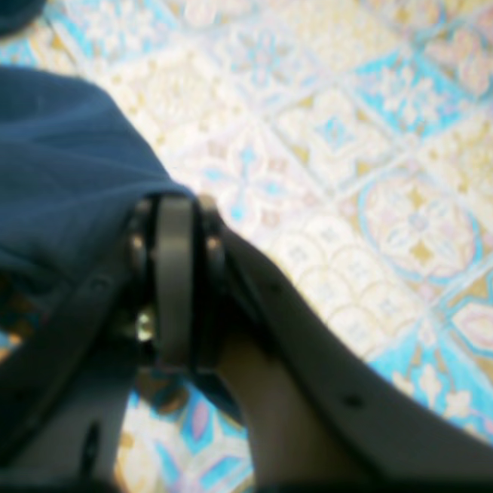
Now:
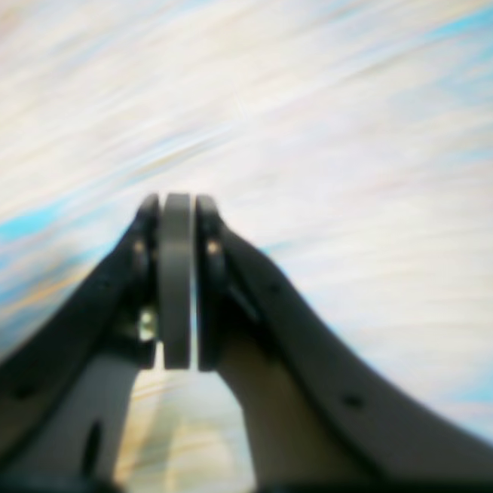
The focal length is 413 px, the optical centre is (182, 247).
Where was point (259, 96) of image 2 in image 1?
[166, 139]
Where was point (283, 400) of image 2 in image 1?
on the gripper
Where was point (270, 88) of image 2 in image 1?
[176, 132]
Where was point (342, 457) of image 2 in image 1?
on the gripper
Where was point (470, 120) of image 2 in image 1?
[351, 148]
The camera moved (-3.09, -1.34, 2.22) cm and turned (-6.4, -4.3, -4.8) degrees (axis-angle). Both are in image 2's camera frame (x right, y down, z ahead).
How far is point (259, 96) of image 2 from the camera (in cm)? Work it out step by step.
Same point in image 1: (166, 139)
Lens distortion: small
Without the rotation = (166, 139) rotated by (6.4, 4.3, 4.8) degrees = (208, 88)
Disparity in x = 208 − 259 = -51 px
Pixels from centre = 208 − 182 = 26 px
Depth = (focal length × move right − pixels from centre × move ahead) / disparity = (413 × (-3.09) − 26 × 2.22) / (-51) = (-1276.17 − 57.72) / (-51) = -1333.89 / (-51) = 26.2 cm
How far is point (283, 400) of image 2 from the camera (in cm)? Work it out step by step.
Same point in image 1: it moves with the camera, so can't triangulate
Estimated depth ≈ 6.7 cm
